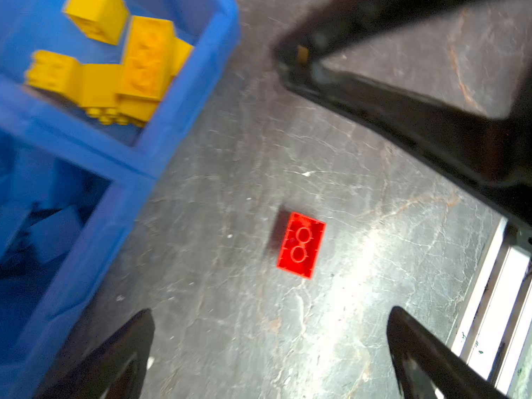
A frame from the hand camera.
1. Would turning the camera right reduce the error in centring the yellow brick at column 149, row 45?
no
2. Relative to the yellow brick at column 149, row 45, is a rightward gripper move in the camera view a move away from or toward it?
away from
